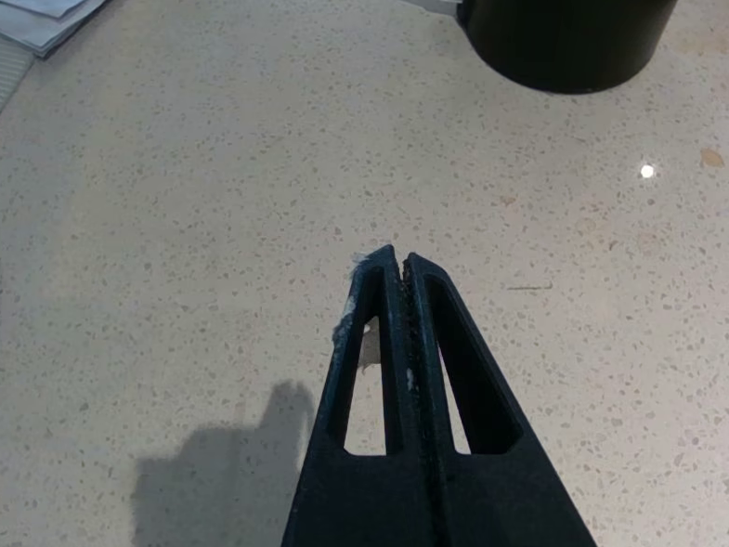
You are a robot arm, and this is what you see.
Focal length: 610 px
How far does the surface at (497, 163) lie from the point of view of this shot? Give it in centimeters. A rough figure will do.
38cm
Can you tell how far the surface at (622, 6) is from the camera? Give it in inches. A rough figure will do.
14in
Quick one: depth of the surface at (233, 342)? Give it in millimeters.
324mm
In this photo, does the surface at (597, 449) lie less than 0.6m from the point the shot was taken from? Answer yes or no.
yes
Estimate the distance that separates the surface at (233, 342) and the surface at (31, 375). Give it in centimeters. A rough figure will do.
11cm
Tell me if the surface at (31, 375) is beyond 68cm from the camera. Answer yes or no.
no
